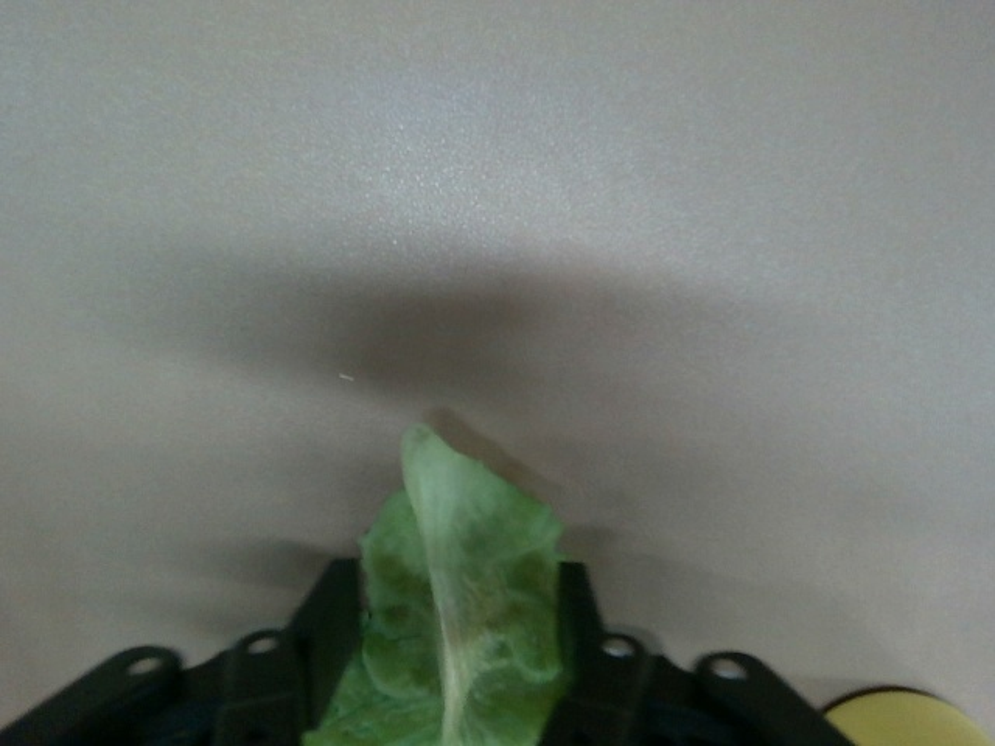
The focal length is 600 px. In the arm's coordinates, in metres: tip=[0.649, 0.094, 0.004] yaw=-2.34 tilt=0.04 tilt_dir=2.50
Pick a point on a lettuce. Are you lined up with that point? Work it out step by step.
Lettuce: pixel (457, 667)
Spot straight below the gripper: (461, 594)
Error right in the picture ≈ -0.001 m
Error up in the picture ≈ -0.012 m
Picture right, in the arm's axes = (cos(yaw), sin(yaw)) = (cos(-2.34), sin(-2.34)) = (-0.696, -0.718)
Picture up, in the arm's axes = (-sin(yaw), cos(yaw)) = (0.718, -0.696)
Move = error right × picture right + error up × picture up = -0.001 × (-0.696, -0.718) + (-0.012) × (0.718, -0.696) = (-0.008, 0.009) m
New position = tip + move = (0.649, 0.094) + (-0.008, 0.009) = (0.641, 0.103) m
Distance to move = √((-0.008)² + 0.009²) = 0.012 m
Lined up (within 0.02 m)? 0.012 < 0.02, so yes
